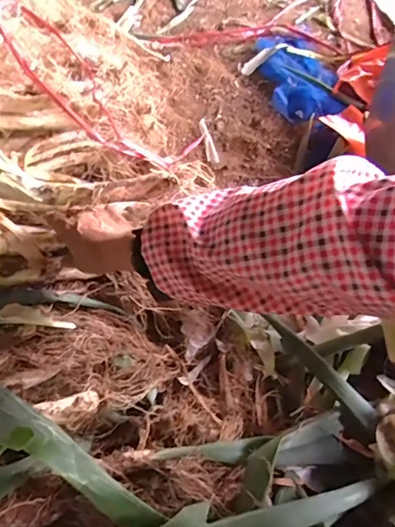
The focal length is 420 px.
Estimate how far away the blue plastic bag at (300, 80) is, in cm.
110.4
